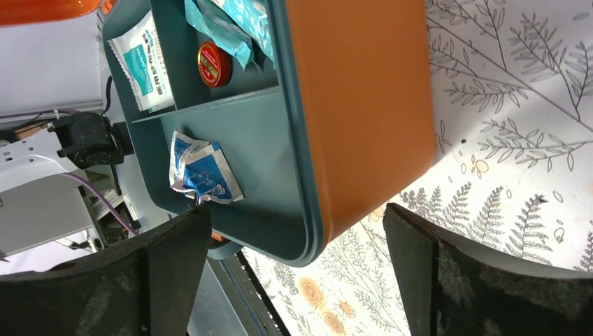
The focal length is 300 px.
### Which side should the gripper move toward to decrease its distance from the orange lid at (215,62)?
left

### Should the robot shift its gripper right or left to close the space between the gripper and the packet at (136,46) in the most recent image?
left

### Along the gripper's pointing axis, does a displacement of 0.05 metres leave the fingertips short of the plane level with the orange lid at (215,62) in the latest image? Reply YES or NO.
YES

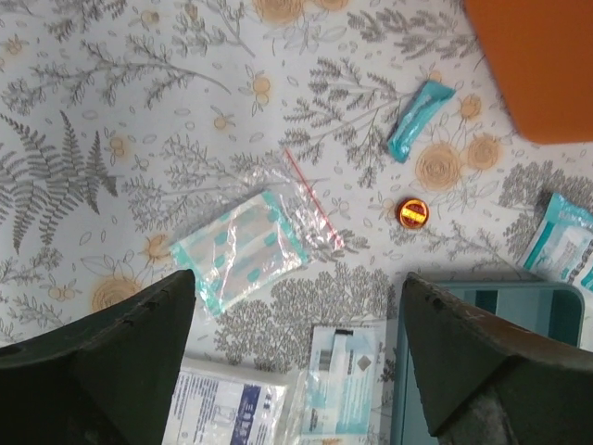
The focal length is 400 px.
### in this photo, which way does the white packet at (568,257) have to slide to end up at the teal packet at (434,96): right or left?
left

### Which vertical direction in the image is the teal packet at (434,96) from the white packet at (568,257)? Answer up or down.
up

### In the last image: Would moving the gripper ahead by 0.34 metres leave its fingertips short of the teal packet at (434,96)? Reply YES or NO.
NO

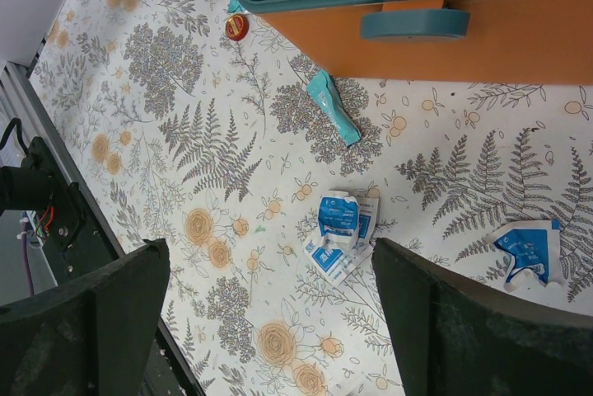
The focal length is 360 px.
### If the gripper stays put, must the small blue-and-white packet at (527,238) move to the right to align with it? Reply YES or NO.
NO

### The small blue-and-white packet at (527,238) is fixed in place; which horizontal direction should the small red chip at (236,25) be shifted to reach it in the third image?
right

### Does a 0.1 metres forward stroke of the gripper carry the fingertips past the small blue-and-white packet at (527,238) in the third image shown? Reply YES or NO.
YES

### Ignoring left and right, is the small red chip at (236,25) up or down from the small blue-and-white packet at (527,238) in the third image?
up

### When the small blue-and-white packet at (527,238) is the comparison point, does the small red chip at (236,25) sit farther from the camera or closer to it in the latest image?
farther

